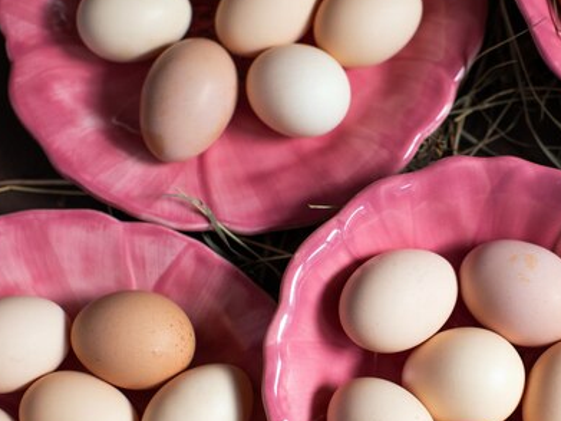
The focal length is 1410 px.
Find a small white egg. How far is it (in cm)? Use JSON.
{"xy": [132, 16], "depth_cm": 65.1}
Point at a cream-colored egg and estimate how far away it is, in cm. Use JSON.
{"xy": [521, 292], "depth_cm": 60.6}
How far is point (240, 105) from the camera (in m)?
0.676
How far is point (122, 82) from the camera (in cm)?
67.8
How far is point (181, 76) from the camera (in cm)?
63.6
